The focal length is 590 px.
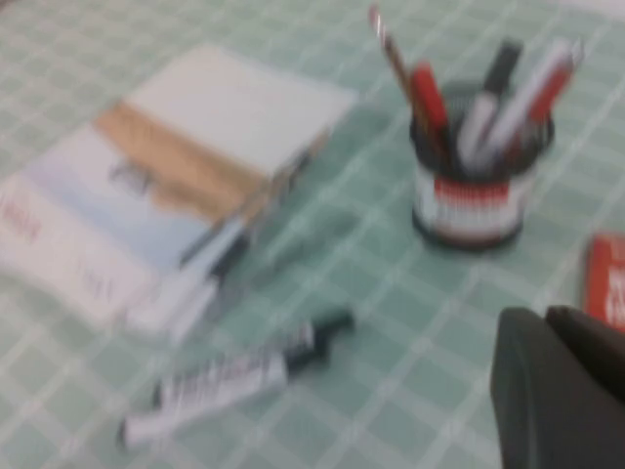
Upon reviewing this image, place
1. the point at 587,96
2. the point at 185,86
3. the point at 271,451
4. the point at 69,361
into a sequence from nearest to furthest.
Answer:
the point at 271,451
the point at 69,361
the point at 587,96
the point at 185,86

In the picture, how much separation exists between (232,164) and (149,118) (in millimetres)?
122

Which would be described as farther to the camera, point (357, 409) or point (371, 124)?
point (371, 124)

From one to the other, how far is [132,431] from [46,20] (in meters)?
0.590

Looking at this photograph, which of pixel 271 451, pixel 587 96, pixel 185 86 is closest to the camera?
pixel 271 451

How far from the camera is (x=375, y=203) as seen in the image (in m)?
0.492

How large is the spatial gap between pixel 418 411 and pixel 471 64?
362 millimetres

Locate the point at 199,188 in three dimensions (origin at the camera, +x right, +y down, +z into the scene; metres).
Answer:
(-0.093, -0.047, 0.523)

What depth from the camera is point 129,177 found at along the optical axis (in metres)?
0.547

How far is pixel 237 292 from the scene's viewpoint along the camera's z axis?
456 millimetres

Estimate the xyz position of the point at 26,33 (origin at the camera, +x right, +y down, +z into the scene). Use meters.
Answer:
(-0.347, -0.260, 0.744)

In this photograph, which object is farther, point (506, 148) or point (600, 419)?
point (506, 148)

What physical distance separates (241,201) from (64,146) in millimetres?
212

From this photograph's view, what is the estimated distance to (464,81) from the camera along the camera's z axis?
0.569 metres

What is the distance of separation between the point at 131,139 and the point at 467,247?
0.340m

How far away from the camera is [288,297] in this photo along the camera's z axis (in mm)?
447

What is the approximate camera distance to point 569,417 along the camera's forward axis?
0.078 meters

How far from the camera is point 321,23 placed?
0.666m

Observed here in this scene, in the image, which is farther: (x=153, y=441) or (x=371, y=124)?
(x=371, y=124)

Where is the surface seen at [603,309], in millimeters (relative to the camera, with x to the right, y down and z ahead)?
(194, 44, 388)

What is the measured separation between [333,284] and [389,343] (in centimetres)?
6.4

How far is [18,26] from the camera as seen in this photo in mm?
758

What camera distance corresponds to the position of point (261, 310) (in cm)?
44.2
